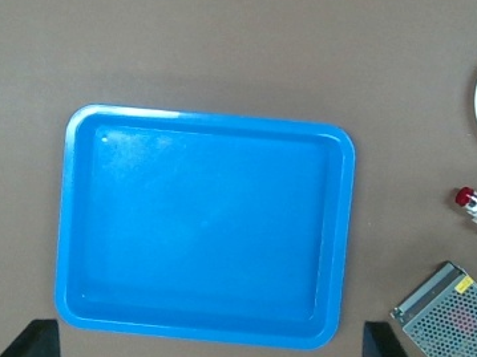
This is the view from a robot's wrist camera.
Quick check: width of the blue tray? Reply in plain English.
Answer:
The blue tray has a width of 33.4 cm.
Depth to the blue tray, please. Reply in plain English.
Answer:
The blue tray sits 62.4 cm from the camera.
